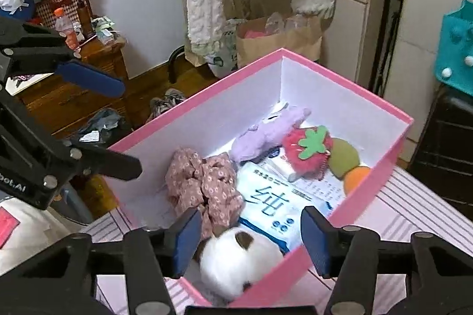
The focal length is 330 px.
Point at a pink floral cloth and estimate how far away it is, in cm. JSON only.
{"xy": [204, 184], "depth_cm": 35.6}
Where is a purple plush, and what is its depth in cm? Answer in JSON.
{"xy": [263, 136], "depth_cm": 40.8}
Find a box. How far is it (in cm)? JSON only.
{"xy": [209, 120], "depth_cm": 40.8}
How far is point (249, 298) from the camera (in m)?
0.23
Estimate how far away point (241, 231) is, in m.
0.29
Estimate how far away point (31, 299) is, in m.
0.05
